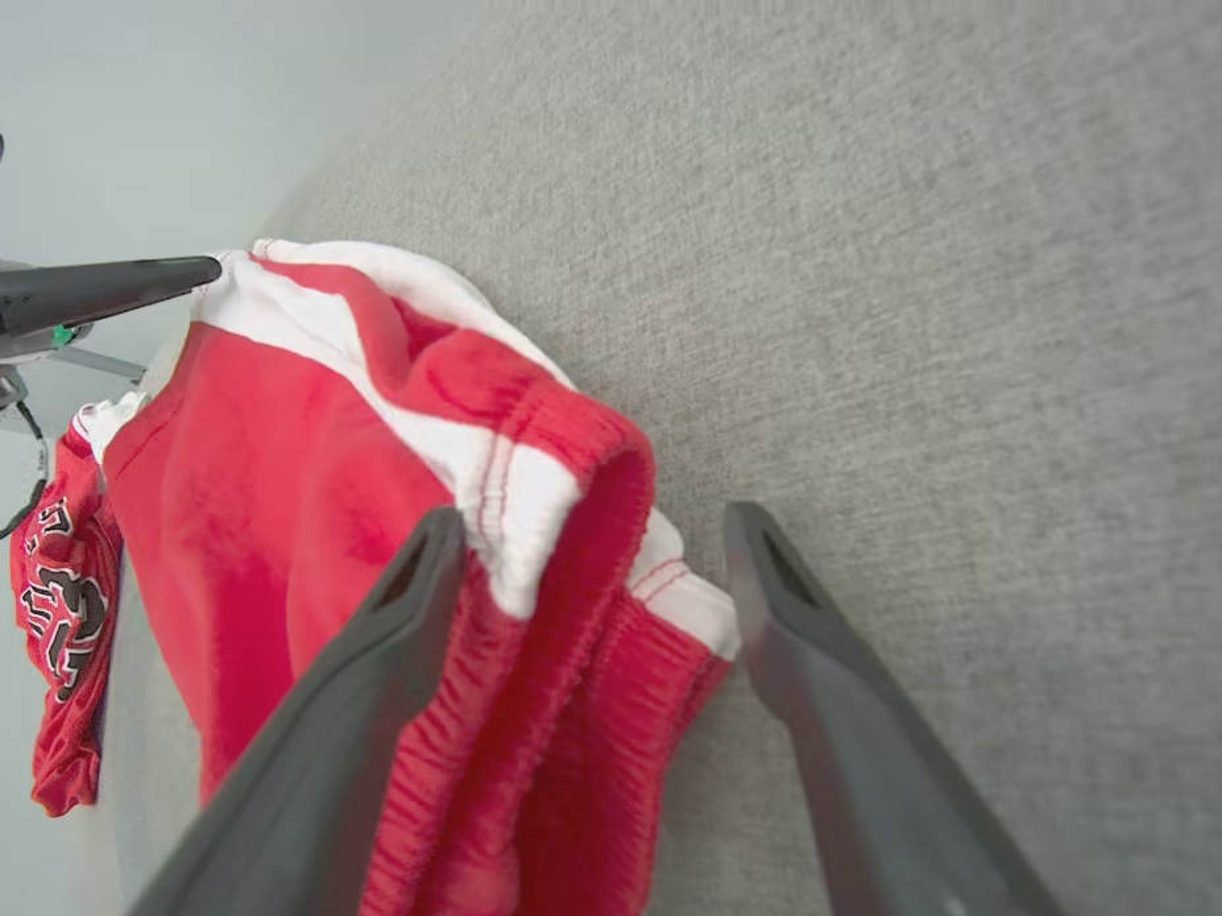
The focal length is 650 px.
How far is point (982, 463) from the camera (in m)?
0.094
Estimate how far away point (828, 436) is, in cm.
11.1
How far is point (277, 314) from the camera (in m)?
0.248
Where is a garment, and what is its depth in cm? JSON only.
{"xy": [62, 562], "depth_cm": 41.8}
